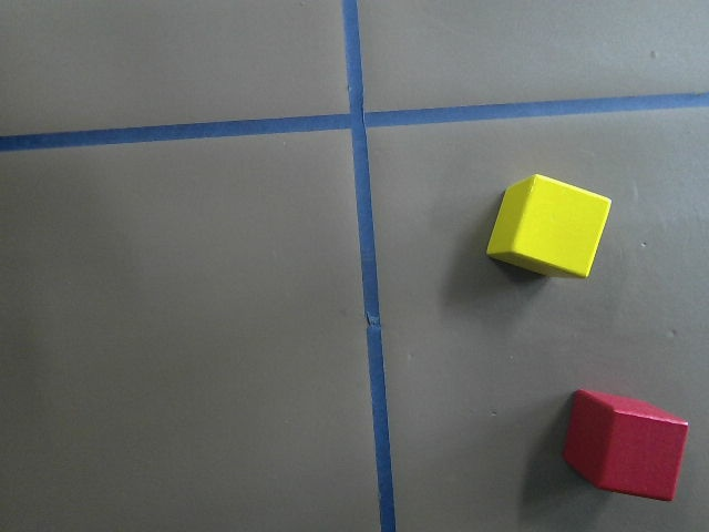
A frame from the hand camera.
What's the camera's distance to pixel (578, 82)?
0.349 m
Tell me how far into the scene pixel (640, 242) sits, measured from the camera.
0.352 m
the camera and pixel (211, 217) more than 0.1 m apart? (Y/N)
Y
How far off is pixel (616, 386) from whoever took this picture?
0.353 m
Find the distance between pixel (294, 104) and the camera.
0.340 m
